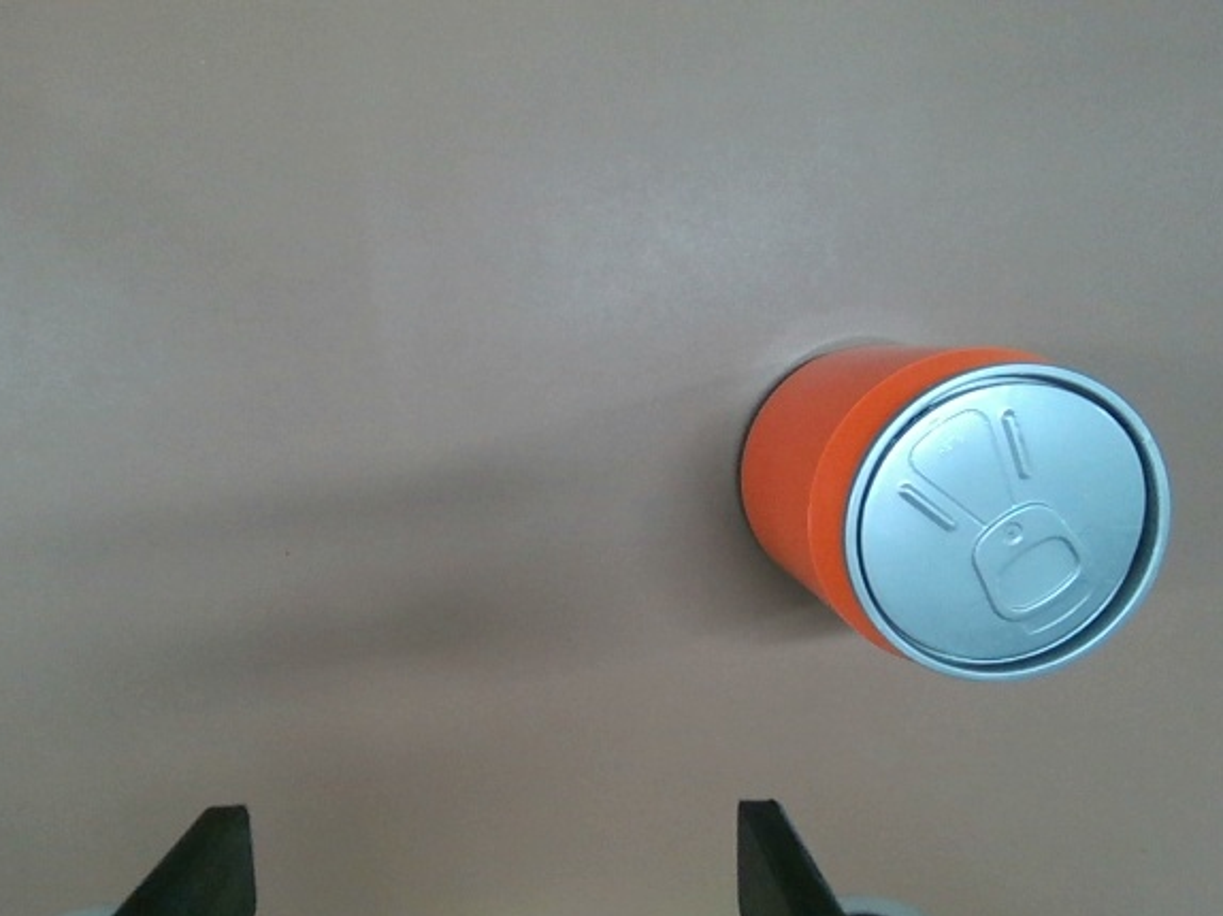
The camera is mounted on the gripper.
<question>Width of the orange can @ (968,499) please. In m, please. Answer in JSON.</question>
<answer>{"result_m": 0.163}</answer>
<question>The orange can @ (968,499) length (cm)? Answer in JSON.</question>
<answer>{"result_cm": 24.9}</answer>
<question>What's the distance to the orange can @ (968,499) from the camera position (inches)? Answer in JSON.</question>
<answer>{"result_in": 16.2}</answer>
